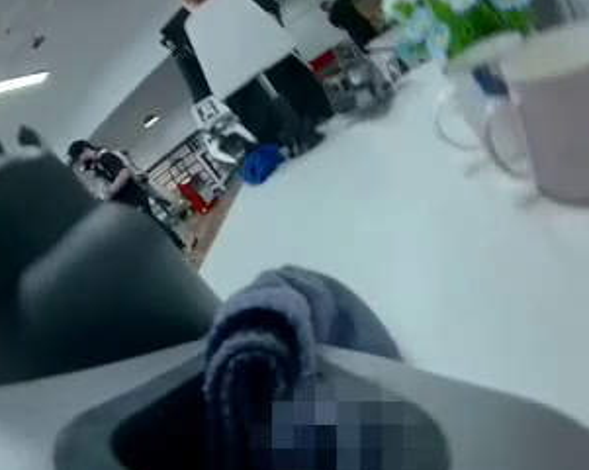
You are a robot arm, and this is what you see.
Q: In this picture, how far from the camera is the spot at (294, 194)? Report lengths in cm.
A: Approx. 48.6 centimeters.
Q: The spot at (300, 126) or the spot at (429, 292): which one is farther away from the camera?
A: The spot at (300, 126).
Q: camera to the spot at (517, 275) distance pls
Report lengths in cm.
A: Approx. 16.5 centimeters.
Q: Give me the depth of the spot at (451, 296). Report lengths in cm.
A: Approx. 18.5 centimeters.
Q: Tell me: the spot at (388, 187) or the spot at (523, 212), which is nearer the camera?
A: The spot at (523, 212).
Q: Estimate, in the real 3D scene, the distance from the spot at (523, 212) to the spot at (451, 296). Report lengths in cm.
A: Approx. 8.7 centimeters.
